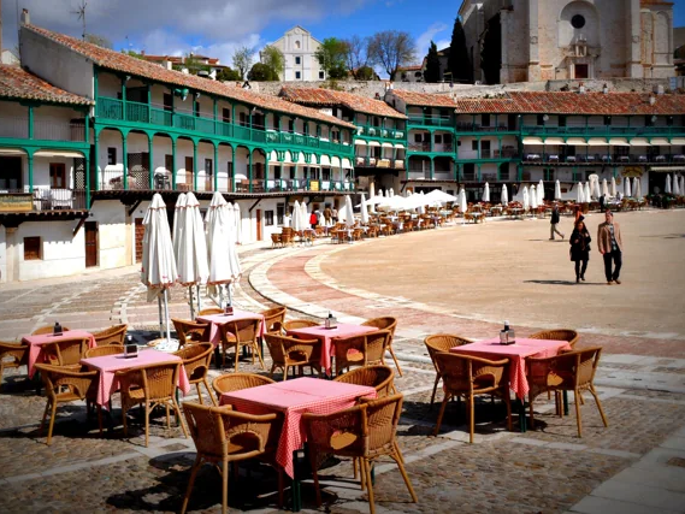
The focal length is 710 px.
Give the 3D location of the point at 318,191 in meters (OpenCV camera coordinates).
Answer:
(-1.81, -4.86, 53.10)

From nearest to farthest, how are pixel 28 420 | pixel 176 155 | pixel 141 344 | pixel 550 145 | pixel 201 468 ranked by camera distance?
pixel 201 468
pixel 28 420
pixel 141 344
pixel 176 155
pixel 550 145

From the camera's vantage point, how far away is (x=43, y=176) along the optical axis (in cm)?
3021

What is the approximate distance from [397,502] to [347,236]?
34.0m

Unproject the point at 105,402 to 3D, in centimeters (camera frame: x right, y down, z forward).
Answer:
(-262, 161, 779)

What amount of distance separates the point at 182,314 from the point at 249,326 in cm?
622

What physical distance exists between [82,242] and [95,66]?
7.93 metres

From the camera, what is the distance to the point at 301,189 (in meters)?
51.2

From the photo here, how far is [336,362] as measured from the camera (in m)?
9.88

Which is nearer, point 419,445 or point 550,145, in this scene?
point 419,445

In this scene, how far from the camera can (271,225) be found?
4806 cm

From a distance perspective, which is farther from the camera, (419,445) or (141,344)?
(141,344)

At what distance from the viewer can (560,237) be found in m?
37.1

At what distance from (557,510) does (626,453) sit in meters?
1.68

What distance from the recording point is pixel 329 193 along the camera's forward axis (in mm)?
55022

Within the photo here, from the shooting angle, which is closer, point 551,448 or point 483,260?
point 551,448

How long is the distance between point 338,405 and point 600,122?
247 ft

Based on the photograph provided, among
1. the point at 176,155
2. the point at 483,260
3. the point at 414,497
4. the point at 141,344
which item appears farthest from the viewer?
the point at 176,155

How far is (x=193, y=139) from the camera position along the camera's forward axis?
38.0 metres

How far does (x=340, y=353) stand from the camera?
988cm

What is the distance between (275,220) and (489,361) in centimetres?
4167

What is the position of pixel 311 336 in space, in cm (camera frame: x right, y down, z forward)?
(-45, 113, 1009)

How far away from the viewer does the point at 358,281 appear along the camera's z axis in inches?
886
